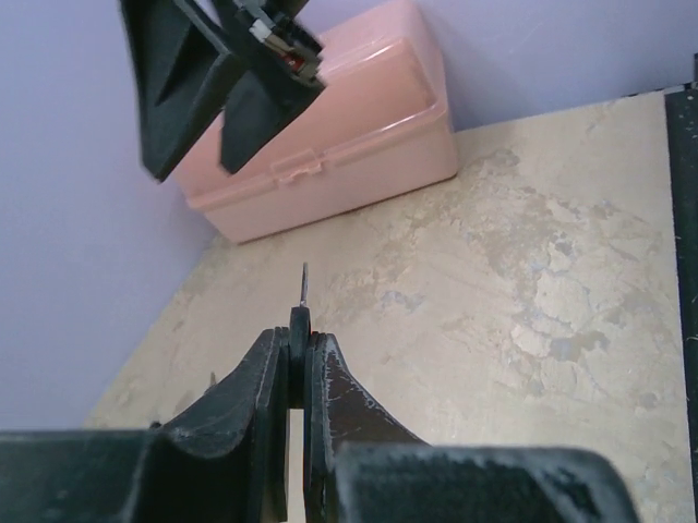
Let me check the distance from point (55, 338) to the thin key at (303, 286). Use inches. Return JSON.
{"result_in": 14.1}
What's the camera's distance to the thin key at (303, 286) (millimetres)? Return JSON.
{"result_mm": 627}
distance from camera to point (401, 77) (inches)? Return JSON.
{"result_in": 22.5}
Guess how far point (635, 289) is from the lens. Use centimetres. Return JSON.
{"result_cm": 43.5}
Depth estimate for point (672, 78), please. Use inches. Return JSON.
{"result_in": 25.4}
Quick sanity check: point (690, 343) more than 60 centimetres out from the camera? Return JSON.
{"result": false}
